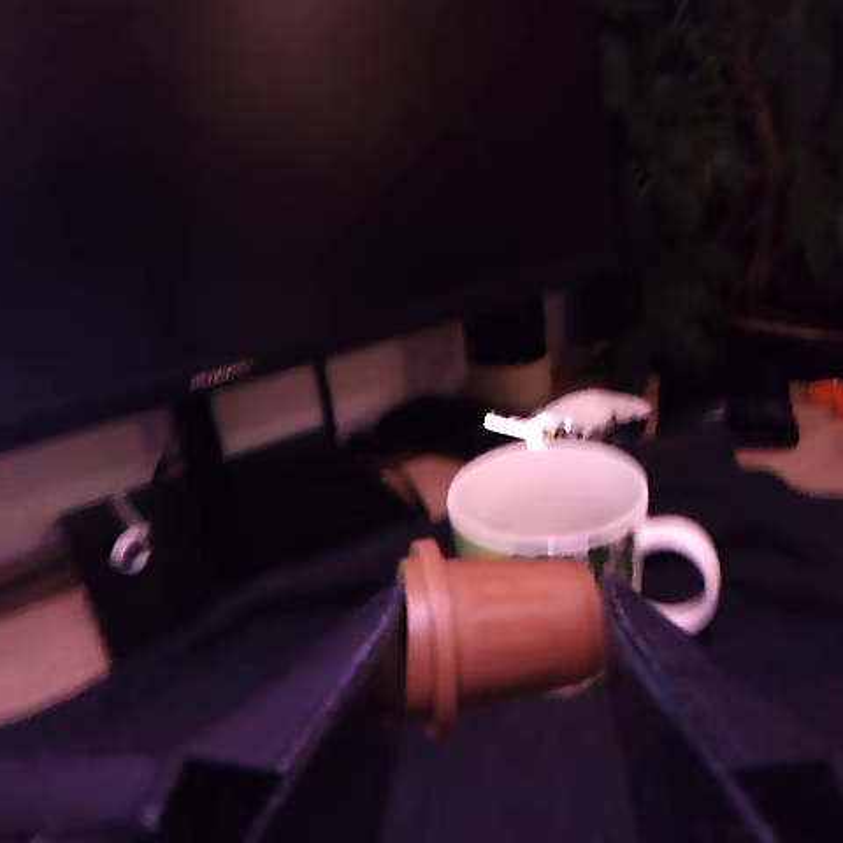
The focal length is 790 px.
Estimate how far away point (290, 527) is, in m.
0.463
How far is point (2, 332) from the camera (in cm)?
34.2
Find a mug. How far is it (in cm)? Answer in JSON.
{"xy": [566, 499], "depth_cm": 36.2}
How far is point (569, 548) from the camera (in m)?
0.291
